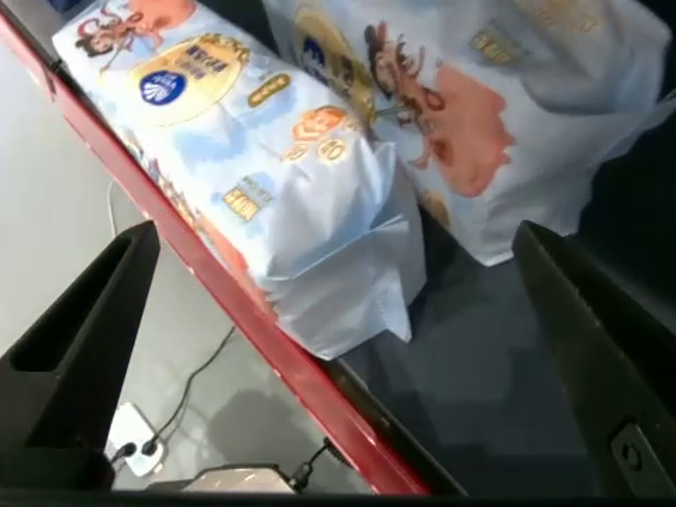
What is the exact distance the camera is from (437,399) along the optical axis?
8.64 inches

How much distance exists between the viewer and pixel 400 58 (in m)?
0.194

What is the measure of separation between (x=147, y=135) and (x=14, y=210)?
68.40 inches

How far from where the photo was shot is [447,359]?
0.742 ft

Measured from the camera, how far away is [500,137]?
0.594 feet

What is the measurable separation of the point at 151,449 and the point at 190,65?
114.2 cm

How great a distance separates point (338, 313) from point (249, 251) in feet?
0.198

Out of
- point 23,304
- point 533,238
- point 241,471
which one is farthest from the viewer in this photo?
point 23,304

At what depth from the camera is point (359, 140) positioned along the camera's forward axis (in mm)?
161

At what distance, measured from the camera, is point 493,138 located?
0.600 feet

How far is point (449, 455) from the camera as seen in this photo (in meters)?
0.209

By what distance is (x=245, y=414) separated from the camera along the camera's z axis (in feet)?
3.568

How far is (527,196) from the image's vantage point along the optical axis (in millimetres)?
205

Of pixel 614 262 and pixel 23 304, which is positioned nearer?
pixel 614 262

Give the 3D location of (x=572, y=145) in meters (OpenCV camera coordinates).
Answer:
(0.090, -0.042, 0.185)

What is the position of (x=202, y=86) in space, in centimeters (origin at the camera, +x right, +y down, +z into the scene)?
(-5.9, -7.3, 19.5)

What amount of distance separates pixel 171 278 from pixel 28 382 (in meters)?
1.299

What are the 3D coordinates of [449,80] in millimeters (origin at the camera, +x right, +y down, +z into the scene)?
(43, -66, 181)

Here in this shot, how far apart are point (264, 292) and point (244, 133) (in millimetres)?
63

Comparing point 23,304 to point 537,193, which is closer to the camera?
point 537,193

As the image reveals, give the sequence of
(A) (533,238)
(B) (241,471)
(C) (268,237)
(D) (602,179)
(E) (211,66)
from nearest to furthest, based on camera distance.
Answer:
(A) (533,238) < (C) (268,237) < (E) (211,66) < (D) (602,179) < (B) (241,471)

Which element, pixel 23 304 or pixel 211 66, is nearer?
pixel 211 66

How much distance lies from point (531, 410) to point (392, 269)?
90 millimetres
